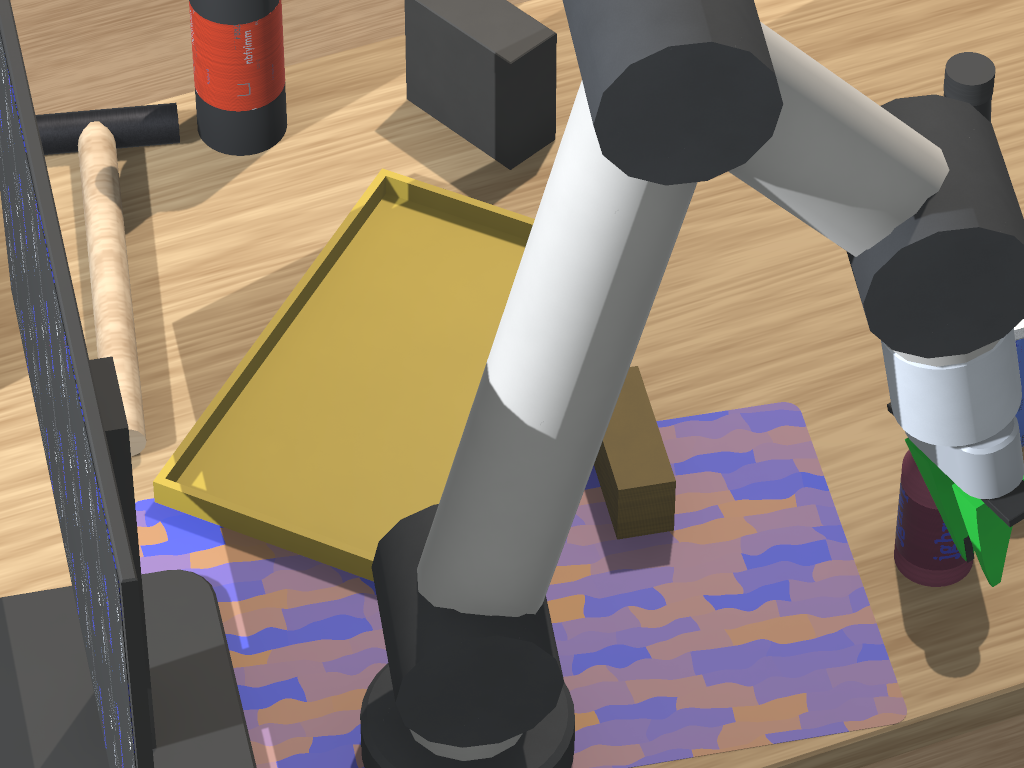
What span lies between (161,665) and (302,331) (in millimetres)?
295

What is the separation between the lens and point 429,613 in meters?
2.486

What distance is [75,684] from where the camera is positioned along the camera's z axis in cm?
263.5

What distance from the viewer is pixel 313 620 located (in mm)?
2684

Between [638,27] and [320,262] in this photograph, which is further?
[320,262]

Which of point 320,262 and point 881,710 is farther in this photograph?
point 320,262

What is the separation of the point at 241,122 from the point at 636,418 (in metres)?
0.381

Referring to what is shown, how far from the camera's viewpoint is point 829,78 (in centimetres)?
227.7

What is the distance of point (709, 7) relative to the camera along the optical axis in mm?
2196

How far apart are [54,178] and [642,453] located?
0.481 meters

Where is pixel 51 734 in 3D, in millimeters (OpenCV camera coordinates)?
(-268, 204, 2609)

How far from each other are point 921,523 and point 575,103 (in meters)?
0.502

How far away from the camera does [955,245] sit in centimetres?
230.3

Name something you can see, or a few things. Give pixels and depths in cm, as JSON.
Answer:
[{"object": "tray", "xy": [357, 379], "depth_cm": 282.0}, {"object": "block", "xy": [636, 466], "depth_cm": 271.1}]

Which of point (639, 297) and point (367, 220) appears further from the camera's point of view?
point (367, 220)

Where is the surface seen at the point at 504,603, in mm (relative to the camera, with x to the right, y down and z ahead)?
(-4, 121, 2471)

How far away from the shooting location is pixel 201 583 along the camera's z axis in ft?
8.829

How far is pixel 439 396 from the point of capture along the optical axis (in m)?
2.810
